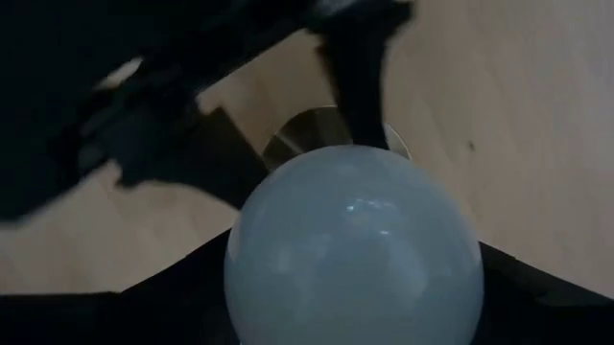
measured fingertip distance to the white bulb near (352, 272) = 5 cm.
